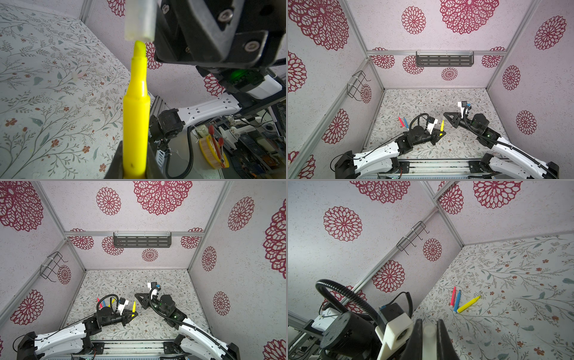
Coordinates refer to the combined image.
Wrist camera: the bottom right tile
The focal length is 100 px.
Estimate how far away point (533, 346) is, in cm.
25.7
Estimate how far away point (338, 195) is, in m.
0.527
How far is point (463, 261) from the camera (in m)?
0.709
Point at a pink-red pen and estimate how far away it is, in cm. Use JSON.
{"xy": [453, 296], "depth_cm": 53.8}
